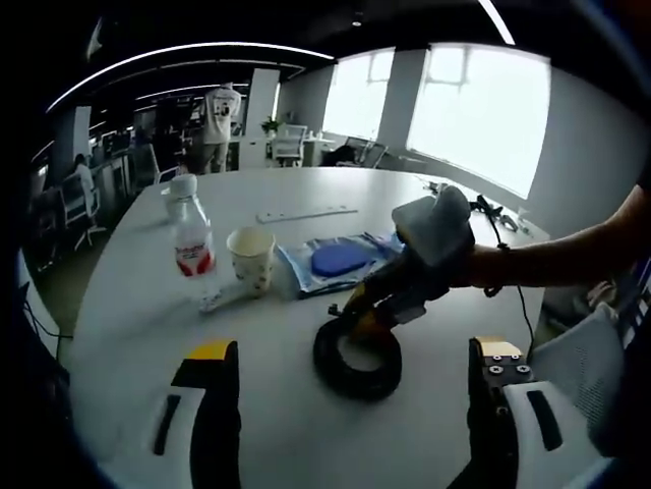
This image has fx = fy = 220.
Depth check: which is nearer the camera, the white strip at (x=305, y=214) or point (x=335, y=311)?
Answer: Point (x=335, y=311) is closer to the camera.
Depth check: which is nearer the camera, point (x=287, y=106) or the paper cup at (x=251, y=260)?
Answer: The paper cup at (x=251, y=260) is closer to the camera.
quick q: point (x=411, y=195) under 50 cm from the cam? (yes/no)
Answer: no
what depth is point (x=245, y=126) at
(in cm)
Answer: Approximately 444.1 cm.
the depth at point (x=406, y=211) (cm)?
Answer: Estimated at 21.1 cm.
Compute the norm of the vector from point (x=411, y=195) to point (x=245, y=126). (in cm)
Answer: Estimated: 544.9 cm.
